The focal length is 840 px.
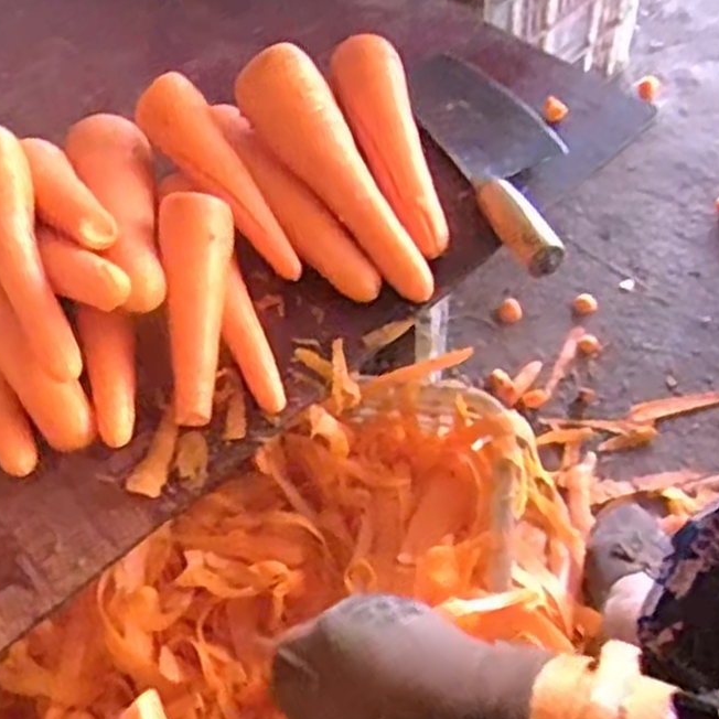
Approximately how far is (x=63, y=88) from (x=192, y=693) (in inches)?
20.75

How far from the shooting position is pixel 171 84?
1.950 feet

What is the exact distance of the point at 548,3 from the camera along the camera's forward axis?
101.4cm

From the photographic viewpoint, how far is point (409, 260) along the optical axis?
22.88 inches

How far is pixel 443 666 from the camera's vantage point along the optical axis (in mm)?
384

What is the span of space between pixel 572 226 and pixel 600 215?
0.04 meters

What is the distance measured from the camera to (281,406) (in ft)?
1.80

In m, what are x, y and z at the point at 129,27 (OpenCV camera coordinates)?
(-0.222, -0.321, 0.810)

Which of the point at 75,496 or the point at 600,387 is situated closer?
the point at 75,496

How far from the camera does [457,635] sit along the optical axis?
0.41 meters

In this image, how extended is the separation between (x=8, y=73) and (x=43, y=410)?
407mm

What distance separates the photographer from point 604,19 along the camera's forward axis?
112.2 centimetres

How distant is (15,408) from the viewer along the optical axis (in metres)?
0.53

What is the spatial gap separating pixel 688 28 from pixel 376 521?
1.04 meters

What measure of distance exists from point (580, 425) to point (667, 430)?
0.302 feet

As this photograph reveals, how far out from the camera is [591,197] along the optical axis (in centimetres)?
108.2

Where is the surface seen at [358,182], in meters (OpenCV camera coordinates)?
(0.000, -0.124, 0.588)

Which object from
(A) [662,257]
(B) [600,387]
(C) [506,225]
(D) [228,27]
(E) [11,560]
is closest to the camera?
(E) [11,560]

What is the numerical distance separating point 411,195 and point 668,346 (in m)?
0.50

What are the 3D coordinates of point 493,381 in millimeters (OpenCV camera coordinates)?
(151, 24, 943)

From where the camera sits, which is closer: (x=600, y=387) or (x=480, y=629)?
(x=480, y=629)

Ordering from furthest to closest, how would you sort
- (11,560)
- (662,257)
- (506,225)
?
(662,257)
(506,225)
(11,560)
